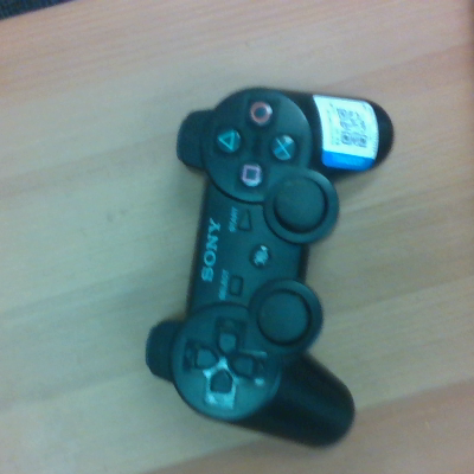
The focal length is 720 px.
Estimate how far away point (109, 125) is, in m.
0.33
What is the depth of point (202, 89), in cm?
33.2
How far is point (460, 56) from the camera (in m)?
0.34
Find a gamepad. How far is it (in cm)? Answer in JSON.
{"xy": [266, 315], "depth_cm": 28.6}
